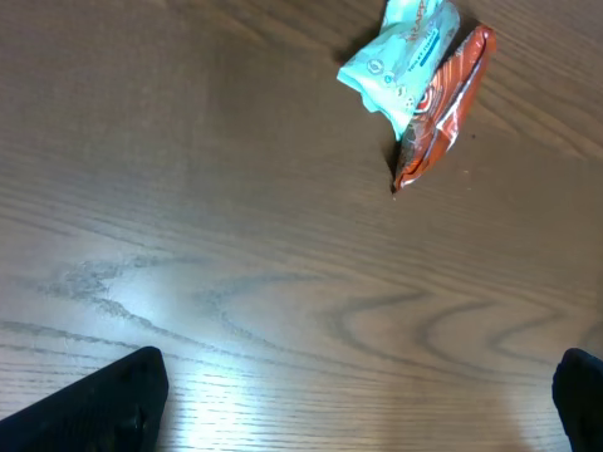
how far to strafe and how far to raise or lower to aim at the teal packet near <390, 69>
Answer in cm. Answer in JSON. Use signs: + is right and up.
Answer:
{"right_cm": 2.6, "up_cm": 4.1}
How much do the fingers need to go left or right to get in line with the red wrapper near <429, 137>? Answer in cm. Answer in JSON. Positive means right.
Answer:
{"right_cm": 6.3}
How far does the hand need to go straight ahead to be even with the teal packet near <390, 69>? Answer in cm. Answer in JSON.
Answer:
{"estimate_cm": 28.8}
